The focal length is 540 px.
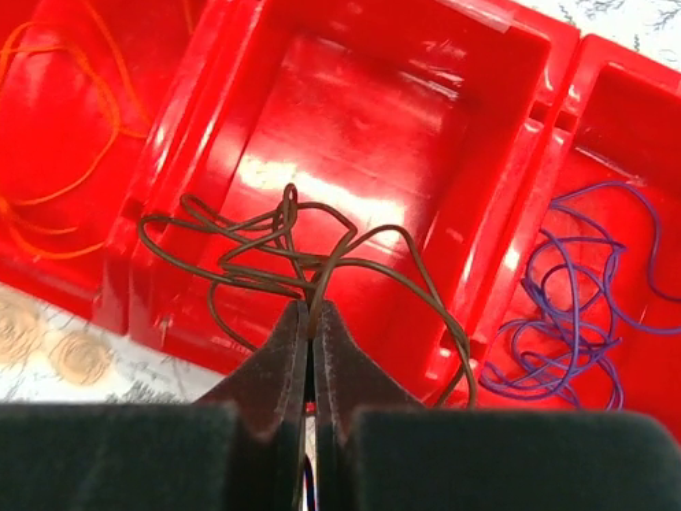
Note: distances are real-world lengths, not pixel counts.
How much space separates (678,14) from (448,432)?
330mm

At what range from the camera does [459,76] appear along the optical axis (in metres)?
0.240

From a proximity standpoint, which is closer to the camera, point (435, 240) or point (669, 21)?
point (435, 240)

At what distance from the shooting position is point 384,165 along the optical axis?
0.269 meters

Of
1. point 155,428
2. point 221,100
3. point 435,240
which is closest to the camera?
point 155,428

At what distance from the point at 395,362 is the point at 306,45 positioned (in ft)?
0.513

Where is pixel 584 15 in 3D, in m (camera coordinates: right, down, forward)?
(0.126, -0.124, 0.278)

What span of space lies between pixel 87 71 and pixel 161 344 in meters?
0.139

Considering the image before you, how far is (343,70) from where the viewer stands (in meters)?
0.265

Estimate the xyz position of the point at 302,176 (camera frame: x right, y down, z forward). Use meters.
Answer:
(-0.019, -0.039, 0.265)

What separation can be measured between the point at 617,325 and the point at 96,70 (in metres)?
0.287

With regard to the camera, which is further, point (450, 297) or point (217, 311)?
point (217, 311)

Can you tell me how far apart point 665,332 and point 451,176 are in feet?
0.382

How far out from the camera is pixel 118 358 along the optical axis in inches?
10.28

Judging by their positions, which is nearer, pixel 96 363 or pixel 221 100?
pixel 221 100

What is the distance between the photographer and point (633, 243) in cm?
27.8

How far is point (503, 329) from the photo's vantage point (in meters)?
0.273

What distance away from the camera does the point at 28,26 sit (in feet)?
0.820

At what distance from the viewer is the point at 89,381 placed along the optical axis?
0.260 meters

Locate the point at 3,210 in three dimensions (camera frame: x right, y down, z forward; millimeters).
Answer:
(-153, -20, 236)

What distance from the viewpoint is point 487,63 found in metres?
0.217

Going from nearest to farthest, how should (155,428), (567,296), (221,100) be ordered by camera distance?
(155,428) < (221,100) < (567,296)

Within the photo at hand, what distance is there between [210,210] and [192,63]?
0.060 meters
